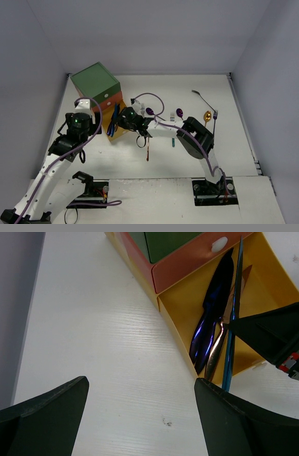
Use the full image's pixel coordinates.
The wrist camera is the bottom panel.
* **the yellow drawer at [274, 278] side-to-side offset relative to the gripper:** right 20.2 cm
* **the copper knife at [217, 345] along-axis offset from the gripper tips:** 14.6 cm
* **end effector tip to the purple knife at [212, 309] distance:** 24.2 cm
* **the yellow drawer at [274, 278] approach-axis distance ahead of gripper:** 21.4 cm
* **lateral move to align with the copper knife at [217, 345]:** right 11.9 cm
